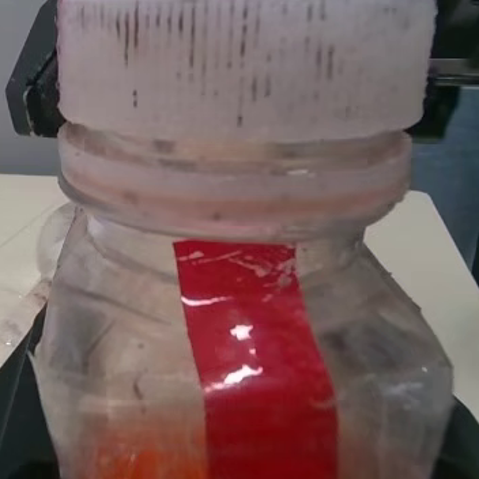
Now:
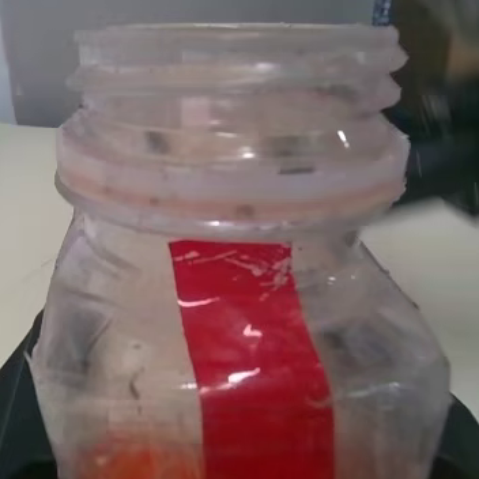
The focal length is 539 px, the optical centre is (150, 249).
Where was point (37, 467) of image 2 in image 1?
on the gripper
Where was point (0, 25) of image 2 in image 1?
out of view
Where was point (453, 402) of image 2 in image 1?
on the gripper
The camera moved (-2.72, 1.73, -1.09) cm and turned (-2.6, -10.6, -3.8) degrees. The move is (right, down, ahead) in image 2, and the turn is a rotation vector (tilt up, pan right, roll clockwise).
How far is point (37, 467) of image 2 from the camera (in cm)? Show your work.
In image 1: it moves with the camera, so can't triangulate
Depth ≈ 5.8 cm
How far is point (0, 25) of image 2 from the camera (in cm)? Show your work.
In image 1: out of view, so can't triangulate
Depth ≈ 84.7 cm
